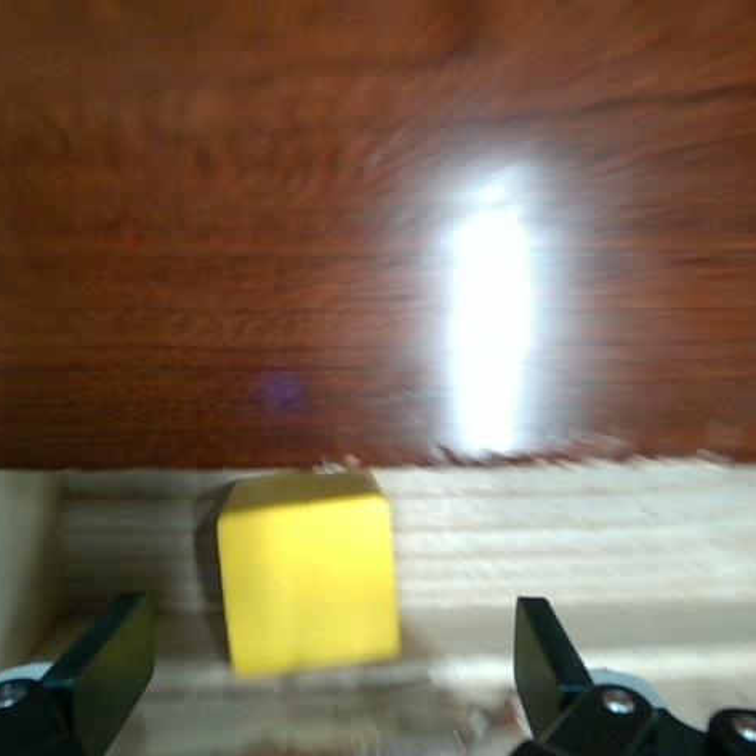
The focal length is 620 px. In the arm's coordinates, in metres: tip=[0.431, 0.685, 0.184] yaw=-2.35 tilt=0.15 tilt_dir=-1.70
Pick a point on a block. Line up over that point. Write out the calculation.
Block: at (308, 571)
Going straight down, the gripper lands at: (334, 583)
Offset right in the image ≈ -0.008 m
Offset up in the image ≈ 0.005 m
Image right, in the arm's axes = (cos(yaw), sin(yaw)) = (cos(-2.35), sin(-2.35)) = (-0.703, -0.711)
Image up, in the arm's axes = (-sin(yaw), cos(yaw)) = (0.711, -0.703)
Move = offset right × image right + offset up × image up = -0.008 × (-0.703, -0.711) + 0.005 × (0.711, -0.703) = (0.009, 0.002) m
New position = tip + move = (0.431, 0.685) + (0.009, 0.002) = (0.440, 0.687) m
Distance to move = √(0.009² + 0.002²) = 0.009 m
Lined up before the move (within 0.02 m)? 0.009 < 0.02, so yes
